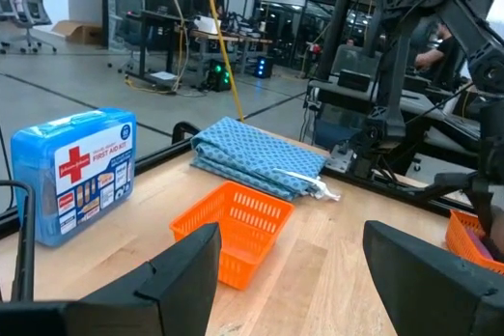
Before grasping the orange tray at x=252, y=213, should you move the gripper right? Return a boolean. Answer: False
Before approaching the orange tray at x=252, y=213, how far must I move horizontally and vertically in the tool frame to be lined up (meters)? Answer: Left: 0.030 meters, then down: 0.163 meters
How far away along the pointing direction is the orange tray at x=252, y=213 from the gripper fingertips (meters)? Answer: 0.338 meters
